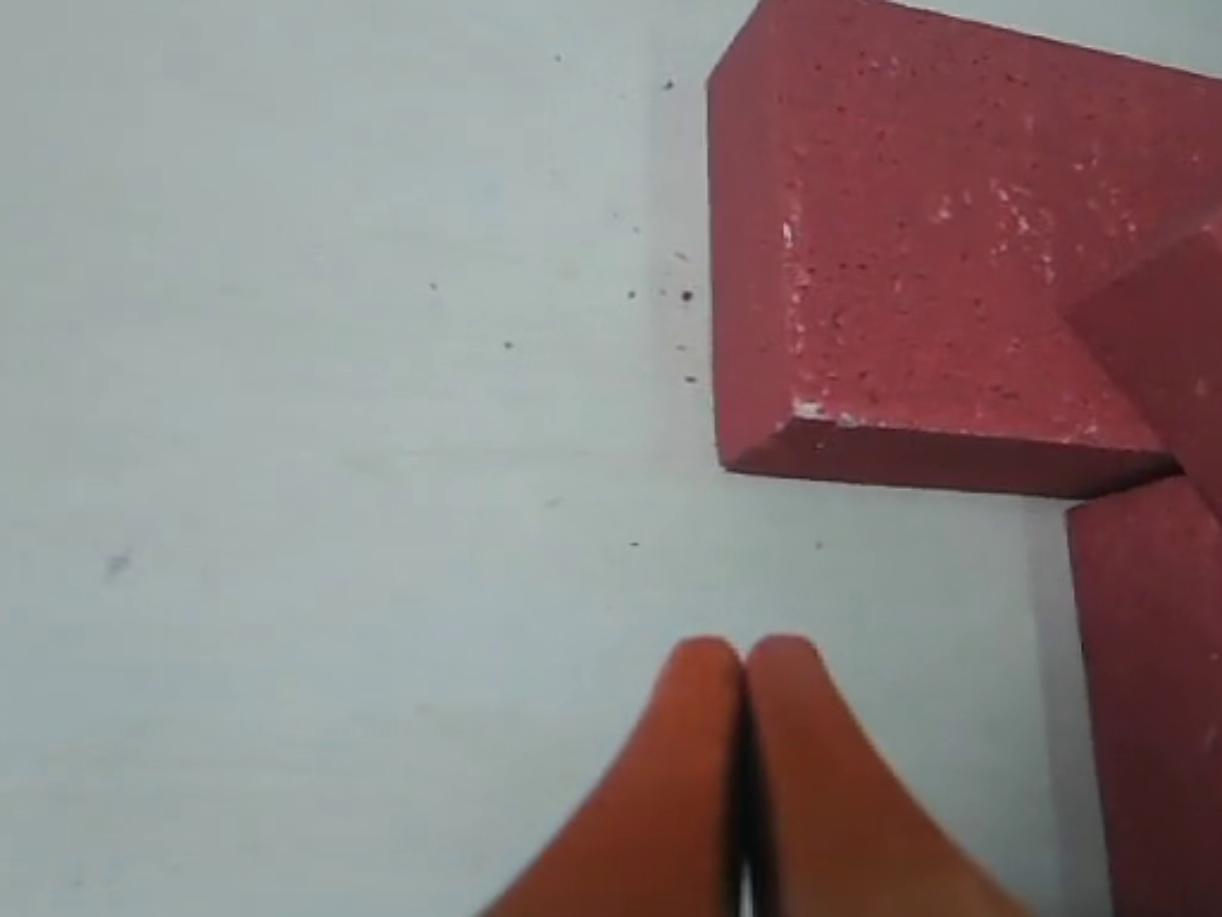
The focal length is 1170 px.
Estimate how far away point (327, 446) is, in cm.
26.5
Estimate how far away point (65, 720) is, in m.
0.230
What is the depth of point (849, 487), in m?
0.314
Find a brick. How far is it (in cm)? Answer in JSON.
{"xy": [932, 179], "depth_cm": 29.2}
